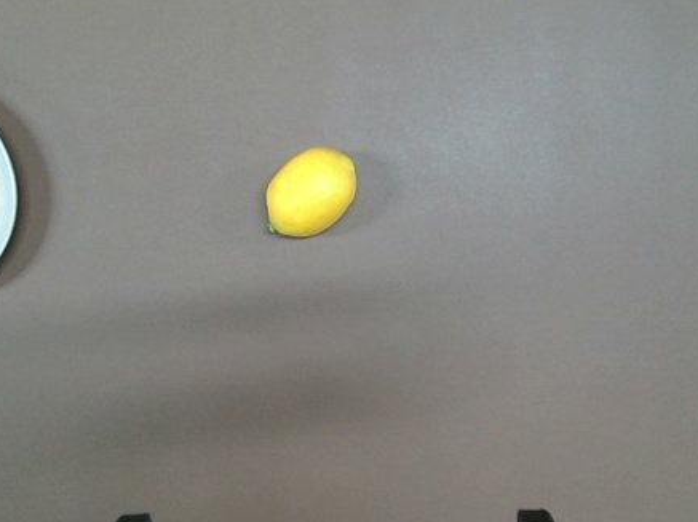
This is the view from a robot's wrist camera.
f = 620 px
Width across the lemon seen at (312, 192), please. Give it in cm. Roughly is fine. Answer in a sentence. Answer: The real-world width of the lemon seen at (312, 192) is close to 7 cm.
